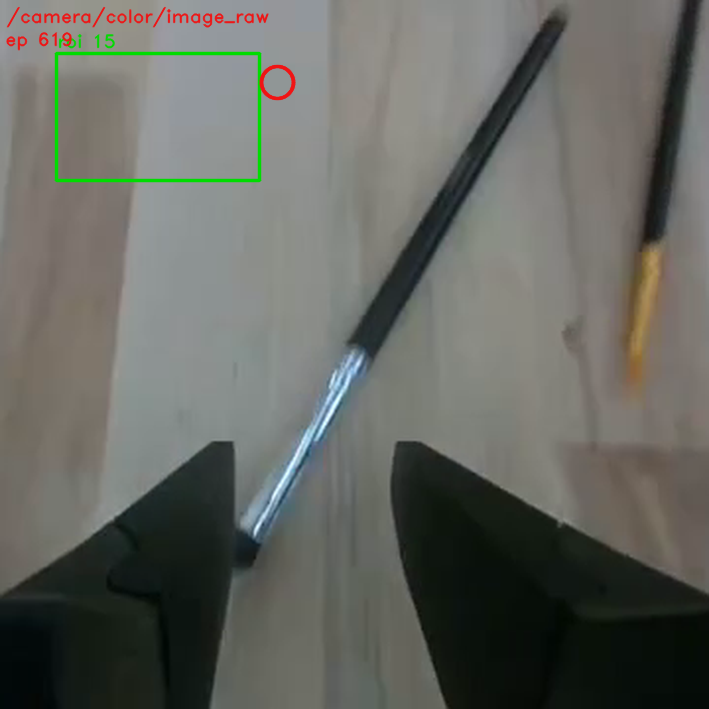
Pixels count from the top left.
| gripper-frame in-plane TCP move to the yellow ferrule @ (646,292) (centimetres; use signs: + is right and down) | [+7.3, -2.2] |
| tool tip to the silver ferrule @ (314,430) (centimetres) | 2.0 |
